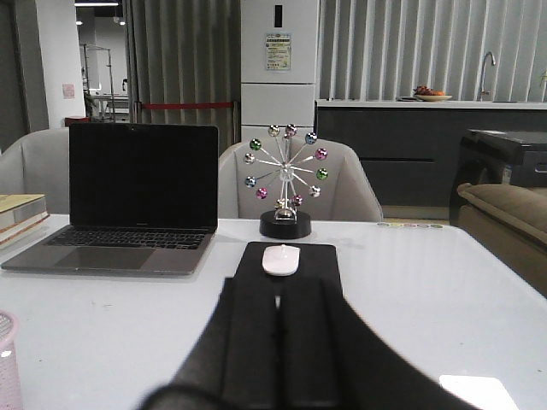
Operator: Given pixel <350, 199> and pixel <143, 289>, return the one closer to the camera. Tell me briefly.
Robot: Pixel <143, 289> is nearer.
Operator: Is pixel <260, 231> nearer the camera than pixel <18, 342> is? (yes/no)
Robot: no
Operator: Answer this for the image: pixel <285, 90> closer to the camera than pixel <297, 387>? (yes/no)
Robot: no
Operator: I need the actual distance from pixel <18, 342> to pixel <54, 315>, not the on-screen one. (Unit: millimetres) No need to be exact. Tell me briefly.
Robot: Somewhere around 60 millimetres.
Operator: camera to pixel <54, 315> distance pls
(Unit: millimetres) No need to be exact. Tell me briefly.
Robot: Depth: 535 millimetres.
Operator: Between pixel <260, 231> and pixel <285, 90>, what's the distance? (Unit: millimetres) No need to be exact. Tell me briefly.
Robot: Roughly 2432 millimetres.
